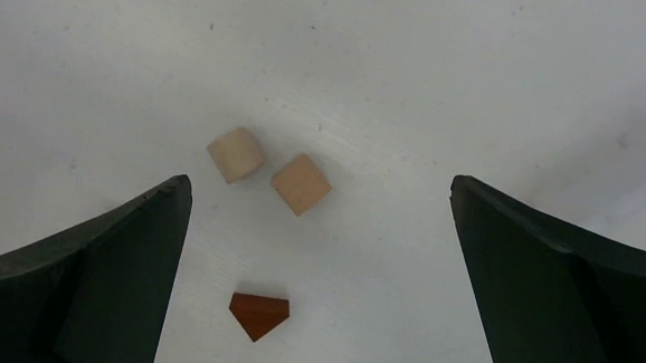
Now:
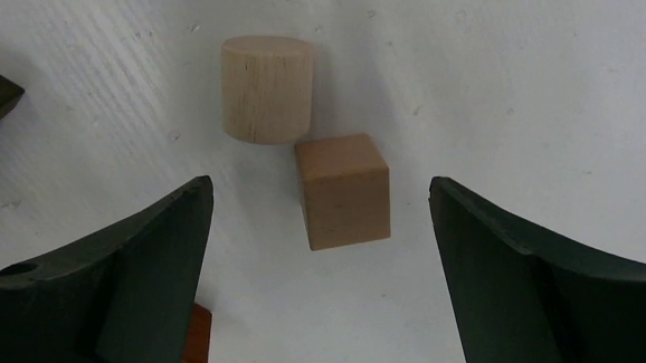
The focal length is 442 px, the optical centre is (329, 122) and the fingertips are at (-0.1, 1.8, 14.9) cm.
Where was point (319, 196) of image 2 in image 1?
[282, 184]
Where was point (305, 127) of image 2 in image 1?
[259, 160]
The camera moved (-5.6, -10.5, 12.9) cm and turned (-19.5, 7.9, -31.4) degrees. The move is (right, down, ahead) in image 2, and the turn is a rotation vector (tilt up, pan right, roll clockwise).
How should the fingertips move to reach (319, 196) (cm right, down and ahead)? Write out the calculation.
In image 1: (282, 184)
Lens distortion: small
Without the rotation = (282, 184) rotated by (19.5, -7.9, 31.4) degrees = (235, -14)
Shift in y = -14 - 196 = -210 px
Pixels from centre = -14 - 122 = -136 px
Depth = (focal length * move down - pixels from centre * move ahead) / shift = (442 * (-10.5) - (-136) * 12.9) / (-210) = (-4641 - (-1754.4)) / (-210) = -2886.6 / (-210) = 13.7 cm
Right of the camera = (x - centre x) * depth / focal length = (319 - 329) * 13.7 / 442 = -0.3 cm
Down from the camera = (y - centre y) * depth / focal length = (196 - 122) * 13.7 / 442 = 2.3 cm
From the fingertips = (right, down, depth) - fingertips = (-0.3, 2.3, 13.7) - (-0.1, 1.8, 14.9) = (-0.2, 0.5, -1.2) cm
If I closed now, would that point be between the fingertips? yes
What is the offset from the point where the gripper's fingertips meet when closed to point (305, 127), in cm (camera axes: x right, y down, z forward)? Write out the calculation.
In image 1: (259, 160)
Lens distortion: small
Without the rotation = (259, 160) rotated by (19.5, -7.9, 31.4) degrees = (225, -51)
Shift in y = -51 - 127 = -178 px
Pixels from centre = -51 - 122 = -173 px
Depth = (focal length * move down - pixels from centre * move ahead) / shift = (442 * (-10.5) - (-173) * 12.9) / (-178) = (-4641 - (-2231.7)) / (-178) = -2409.3 / (-178) = 13.5 cm
Right of the camera = (x - centre x) * depth / focal length = (305 - 329) * 13.5 / 442 = -0.7 cm
Down from the camera = (y - centre y) * depth / focal length = (127 - 122) * 13.5 / 442 = 0.2 cm
From the fingertips = (right, down, depth) - fingertips = (-0.7, 0.2, 13.5) - (-0.1, 1.8, 14.9) = (-0.6, -1.6, -1.4) cm
If I closed now, would that point be between the fingertips? no
